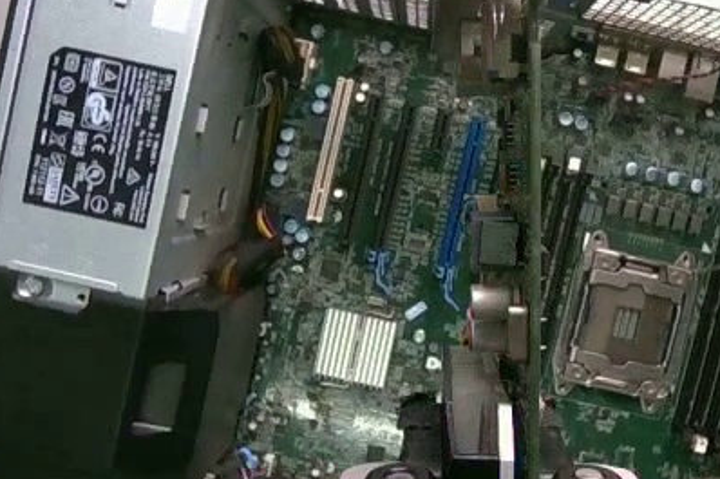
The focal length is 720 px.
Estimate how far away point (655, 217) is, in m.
0.431
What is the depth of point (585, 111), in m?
0.429
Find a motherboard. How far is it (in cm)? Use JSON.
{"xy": [670, 172], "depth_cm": 43.0}
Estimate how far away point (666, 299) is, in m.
0.434
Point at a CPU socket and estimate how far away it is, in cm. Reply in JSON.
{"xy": [626, 311], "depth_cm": 43.3}
